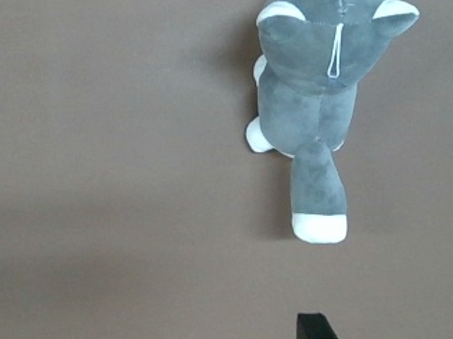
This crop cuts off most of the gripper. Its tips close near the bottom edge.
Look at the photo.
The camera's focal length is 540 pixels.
Compute the lateral displacement of the toy seen at column 327, row 26 from the center of the fingertips.
[A] left: 14.4 cm
[B] right: 14.4 cm
B
How deep is the toy seen at column 327, row 26 relative to the fingertips, in the gripper's pointing direction?
[A] 54.6 cm
[B] 17.2 cm
[C] 9.7 cm
[D] 30.7 cm
D
Need the vertical delta between the gripper's pointing axis and the toy seen at column 327, row 26 in end-effector coordinates.
[A] down: 11.2 cm
[B] up: 11.2 cm
B
